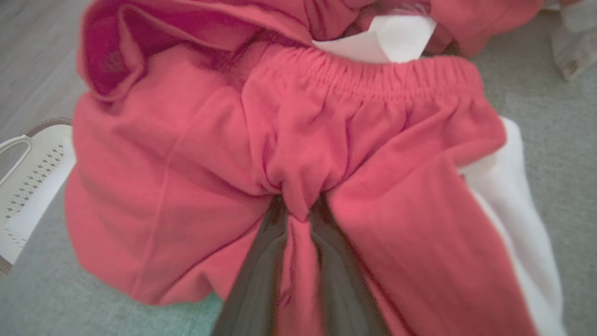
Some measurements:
Prompt: Who's farther from the camera here, the spot at (554, 224) or the spot at (506, 88)?
Response: spot at (506, 88)

Prompt: How far are the spot at (52, 311) and the spot at (63, 320) from each other, in centimetres?
Response: 1

Prompt: How far away from the viewer does the spot at (509, 53) sit, in centimetres?
Response: 12

Prompt: distance camera the spot at (544, 197)
(in centimetres)
Response: 9

Prompt: What depth does the camera see the spot at (510, 73) at, in centimetres?
Response: 12

Prompt: What depth does the camera see the spot at (63, 320) at, in centimetres?
Response: 9

